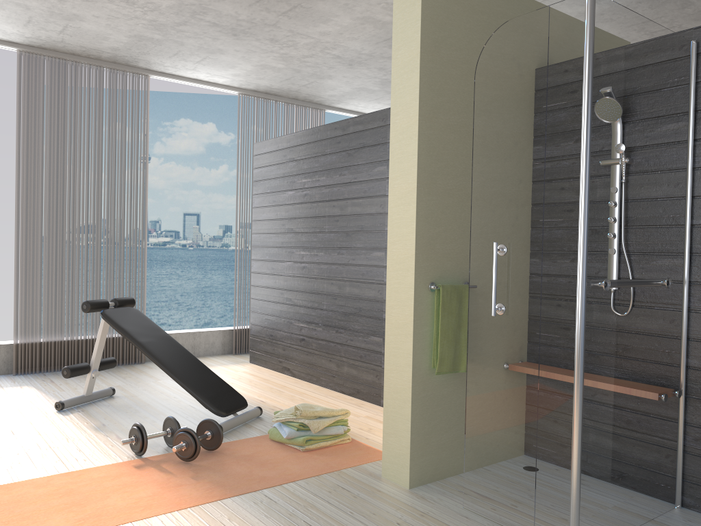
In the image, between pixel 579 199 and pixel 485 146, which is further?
pixel 485 146

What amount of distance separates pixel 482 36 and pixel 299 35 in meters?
2.01

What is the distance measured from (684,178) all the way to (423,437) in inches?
65.0

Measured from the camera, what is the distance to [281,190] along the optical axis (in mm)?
5488

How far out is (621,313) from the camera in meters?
2.35

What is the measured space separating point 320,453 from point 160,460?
84 centimetres

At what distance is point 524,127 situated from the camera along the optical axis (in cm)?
239

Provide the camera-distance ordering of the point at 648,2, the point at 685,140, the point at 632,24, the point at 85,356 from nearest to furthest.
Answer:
1. the point at 632,24
2. the point at 685,140
3. the point at 648,2
4. the point at 85,356

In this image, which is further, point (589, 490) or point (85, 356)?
point (85, 356)

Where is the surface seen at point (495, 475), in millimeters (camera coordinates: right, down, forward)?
(594, 871, 2489)

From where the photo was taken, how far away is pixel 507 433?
244cm

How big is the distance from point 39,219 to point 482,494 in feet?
14.4

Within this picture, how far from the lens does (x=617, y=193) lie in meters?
2.31

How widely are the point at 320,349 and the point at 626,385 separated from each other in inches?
116

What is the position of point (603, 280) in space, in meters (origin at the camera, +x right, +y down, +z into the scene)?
(0.94, 0.07, 2.26)

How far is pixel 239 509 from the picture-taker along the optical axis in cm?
259

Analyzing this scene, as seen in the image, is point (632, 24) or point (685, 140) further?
point (685, 140)

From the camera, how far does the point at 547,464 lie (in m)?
2.29

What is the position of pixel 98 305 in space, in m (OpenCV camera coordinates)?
(-1.68, 0.28, 4.05)

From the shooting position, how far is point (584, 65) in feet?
7.17

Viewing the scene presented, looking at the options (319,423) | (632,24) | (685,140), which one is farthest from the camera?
(319,423)

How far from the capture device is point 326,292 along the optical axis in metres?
4.92

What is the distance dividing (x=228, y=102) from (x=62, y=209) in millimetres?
30656
